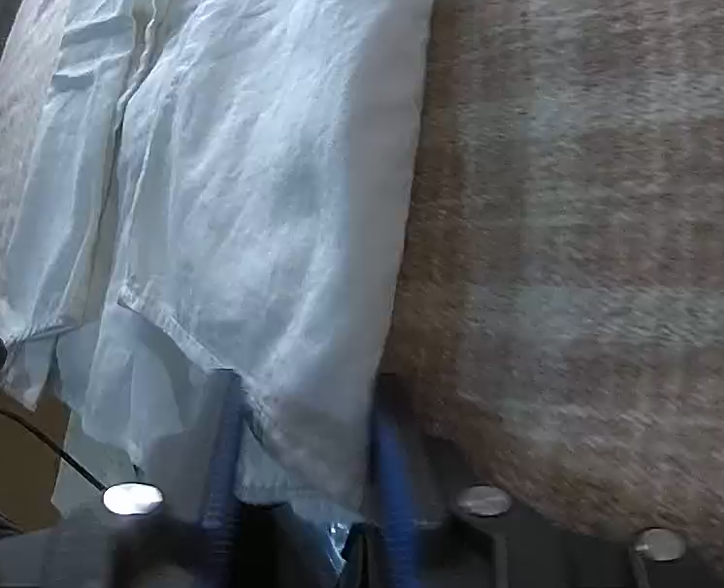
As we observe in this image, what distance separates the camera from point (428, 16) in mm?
125

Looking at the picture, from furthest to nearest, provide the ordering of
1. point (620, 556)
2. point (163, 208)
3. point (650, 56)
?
point (163, 208) → point (650, 56) → point (620, 556)

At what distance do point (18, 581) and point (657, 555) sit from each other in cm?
8.8

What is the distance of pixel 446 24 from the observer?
0.429 feet

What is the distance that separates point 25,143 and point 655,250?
0.37 meters

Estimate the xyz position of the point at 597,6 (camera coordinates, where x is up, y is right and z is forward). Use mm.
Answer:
(57, 50, 106)

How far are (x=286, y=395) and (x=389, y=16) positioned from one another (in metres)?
0.08

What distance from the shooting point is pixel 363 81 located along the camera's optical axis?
0.384 feet

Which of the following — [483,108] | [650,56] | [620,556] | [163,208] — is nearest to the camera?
[620,556]

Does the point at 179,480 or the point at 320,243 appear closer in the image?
the point at 179,480

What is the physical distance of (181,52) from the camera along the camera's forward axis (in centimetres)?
18.1

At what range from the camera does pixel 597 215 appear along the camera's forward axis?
0.10m

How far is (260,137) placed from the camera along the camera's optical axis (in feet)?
0.46

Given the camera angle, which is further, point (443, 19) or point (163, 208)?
point (163, 208)

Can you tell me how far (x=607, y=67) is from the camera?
4.08 inches

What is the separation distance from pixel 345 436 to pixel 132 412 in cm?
9.4

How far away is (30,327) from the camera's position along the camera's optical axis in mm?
240

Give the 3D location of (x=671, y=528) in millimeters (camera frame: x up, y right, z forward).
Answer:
(-40, 52, 85)

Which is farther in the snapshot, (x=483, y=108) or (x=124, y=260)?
(x=124, y=260)

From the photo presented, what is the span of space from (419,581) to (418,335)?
57 millimetres

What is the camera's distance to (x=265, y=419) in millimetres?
114

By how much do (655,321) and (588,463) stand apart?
0.03 m

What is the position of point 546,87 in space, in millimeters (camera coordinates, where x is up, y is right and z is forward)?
(40, 38, 112)
